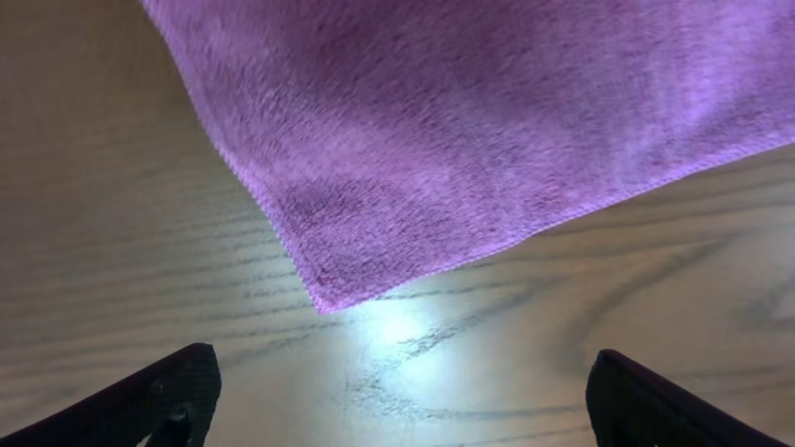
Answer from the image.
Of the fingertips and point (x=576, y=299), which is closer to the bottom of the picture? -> the fingertips
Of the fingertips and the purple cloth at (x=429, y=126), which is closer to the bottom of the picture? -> the fingertips
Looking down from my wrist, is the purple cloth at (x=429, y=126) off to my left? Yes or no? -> no
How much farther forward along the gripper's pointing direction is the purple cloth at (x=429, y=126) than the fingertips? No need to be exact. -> around 8 cm
